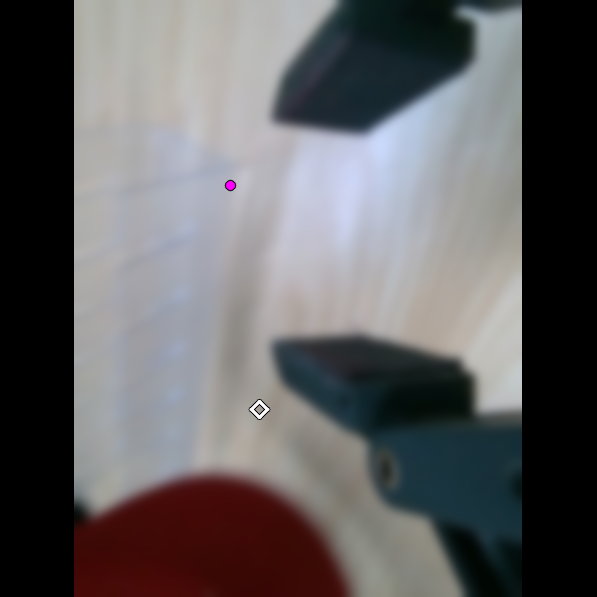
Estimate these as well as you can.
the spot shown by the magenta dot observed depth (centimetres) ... 22.3
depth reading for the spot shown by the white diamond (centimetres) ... 28.1
